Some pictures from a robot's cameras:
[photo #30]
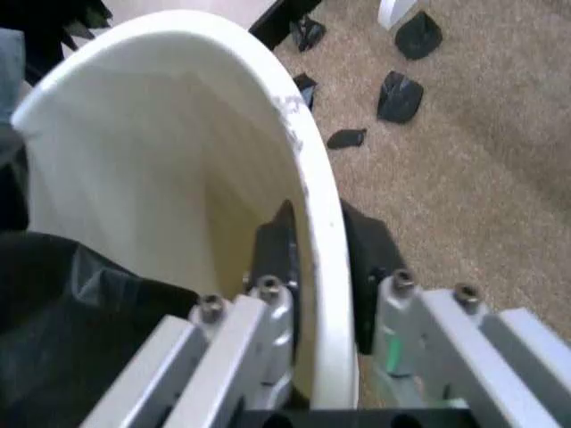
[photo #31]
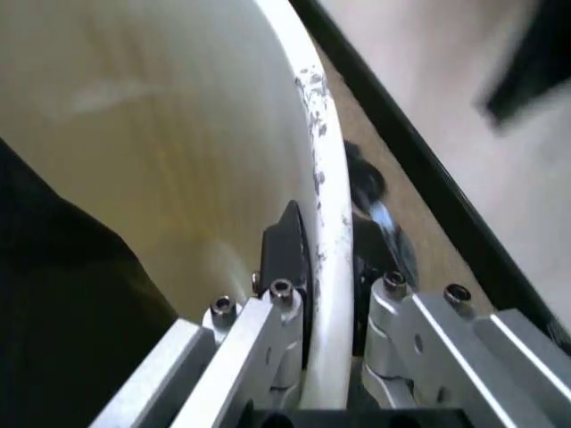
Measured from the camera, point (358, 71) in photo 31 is 17 in away.
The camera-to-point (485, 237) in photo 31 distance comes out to 13 in.
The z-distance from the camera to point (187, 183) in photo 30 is 8 in.
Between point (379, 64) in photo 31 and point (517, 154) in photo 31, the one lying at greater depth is point (379, 64) in photo 31.
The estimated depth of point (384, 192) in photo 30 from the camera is 14 in.
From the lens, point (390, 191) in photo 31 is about 15 in away.
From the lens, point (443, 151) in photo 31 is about 14 in away.
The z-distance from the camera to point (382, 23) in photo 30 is 18 in.
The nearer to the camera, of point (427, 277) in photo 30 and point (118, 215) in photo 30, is point (118, 215) in photo 30.
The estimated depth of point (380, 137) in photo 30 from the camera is 15 in.
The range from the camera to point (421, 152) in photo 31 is 15 in.
